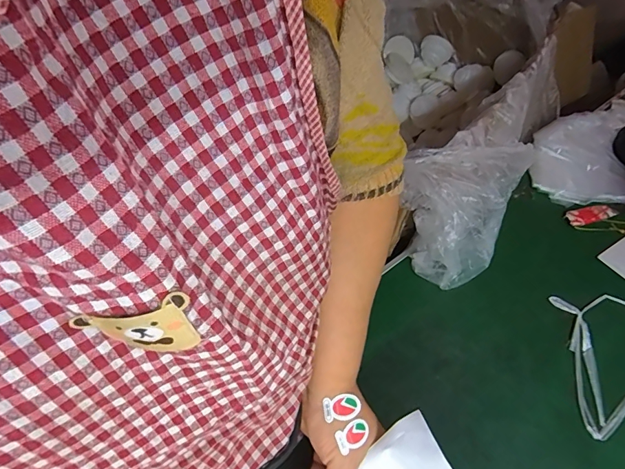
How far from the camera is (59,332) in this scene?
0.566 feet

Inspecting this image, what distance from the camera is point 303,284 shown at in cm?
25.5

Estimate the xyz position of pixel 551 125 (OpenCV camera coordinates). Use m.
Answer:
(0.420, -0.191, 0.652)

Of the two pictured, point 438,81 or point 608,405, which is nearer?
point 608,405

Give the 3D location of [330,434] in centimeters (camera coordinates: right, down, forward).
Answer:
(1.5, 15.9, 31.1)

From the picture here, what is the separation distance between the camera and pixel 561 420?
1.263 ft

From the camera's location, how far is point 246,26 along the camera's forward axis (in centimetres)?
16.7

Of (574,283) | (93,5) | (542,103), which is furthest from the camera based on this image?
(542,103)

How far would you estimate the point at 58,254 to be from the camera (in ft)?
0.44

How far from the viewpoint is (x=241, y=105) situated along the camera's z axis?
18.8 cm

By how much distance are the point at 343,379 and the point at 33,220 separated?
261 millimetres

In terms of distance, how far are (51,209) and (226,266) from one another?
0.294 ft

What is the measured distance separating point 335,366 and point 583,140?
0.58 metres

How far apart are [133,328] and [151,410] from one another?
0.07m

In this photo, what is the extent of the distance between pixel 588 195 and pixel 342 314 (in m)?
0.45

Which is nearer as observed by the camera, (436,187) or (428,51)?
(436,187)

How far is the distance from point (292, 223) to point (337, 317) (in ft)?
0.45

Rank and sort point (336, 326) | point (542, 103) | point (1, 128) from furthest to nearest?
point (542, 103) > point (336, 326) > point (1, 128)

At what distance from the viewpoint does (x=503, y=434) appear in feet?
1.27

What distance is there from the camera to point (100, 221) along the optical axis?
5.55 inches

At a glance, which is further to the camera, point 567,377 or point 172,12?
point 567,377

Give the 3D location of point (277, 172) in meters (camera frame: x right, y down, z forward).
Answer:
(-0.019, -0.033, 0.212)

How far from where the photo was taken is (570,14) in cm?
80.6
